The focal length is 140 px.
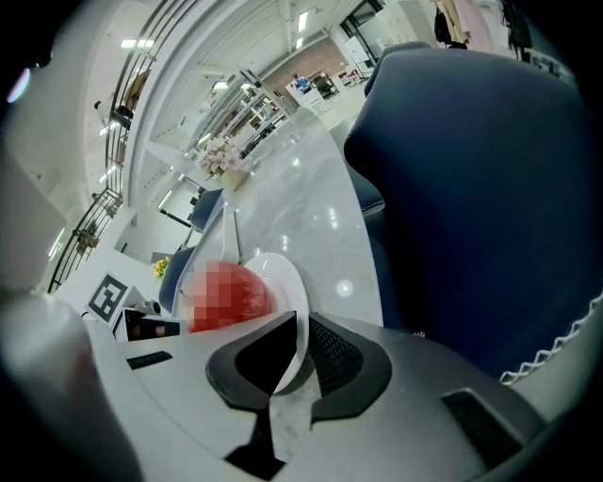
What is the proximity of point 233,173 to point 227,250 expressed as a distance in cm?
38.9

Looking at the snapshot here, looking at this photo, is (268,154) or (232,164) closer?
(232,164)

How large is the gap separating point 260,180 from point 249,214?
0.144 metres

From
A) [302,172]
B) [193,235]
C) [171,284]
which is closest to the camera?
[302,172]

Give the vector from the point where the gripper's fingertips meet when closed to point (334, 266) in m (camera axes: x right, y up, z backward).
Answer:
(0.040, 0.030, -0.034)

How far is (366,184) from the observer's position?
0.548 metres

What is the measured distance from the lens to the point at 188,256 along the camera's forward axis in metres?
0.622

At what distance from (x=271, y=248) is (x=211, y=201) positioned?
2.816 feet

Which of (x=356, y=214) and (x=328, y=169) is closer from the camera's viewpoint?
(x=356, y=214)

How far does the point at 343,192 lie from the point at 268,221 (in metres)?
0.145

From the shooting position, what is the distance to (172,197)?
15.722 ft

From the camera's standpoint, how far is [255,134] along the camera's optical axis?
202.9 centimetres

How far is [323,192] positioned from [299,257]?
0.101 m

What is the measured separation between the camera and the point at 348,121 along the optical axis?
2018mm

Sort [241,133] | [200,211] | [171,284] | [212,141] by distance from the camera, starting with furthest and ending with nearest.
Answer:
[241,133], [200,211], [171,284], [212,141]

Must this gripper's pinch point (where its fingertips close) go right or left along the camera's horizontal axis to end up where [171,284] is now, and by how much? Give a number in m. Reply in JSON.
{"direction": "left", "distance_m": 0.597}

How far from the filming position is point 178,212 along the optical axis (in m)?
4.994

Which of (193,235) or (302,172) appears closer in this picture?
(302,172)

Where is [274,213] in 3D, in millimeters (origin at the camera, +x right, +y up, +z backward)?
(-51, 58, -259)

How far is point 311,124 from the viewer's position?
1.280 feet

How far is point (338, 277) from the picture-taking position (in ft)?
0.436

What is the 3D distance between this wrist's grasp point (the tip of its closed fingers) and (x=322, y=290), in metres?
0.042

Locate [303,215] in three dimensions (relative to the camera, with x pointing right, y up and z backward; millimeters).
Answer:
(2, 43, -204)

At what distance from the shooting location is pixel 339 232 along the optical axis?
15.3cm

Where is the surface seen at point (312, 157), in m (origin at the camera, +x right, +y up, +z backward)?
(0.021, 0.181, -0.269)

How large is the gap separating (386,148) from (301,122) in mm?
489
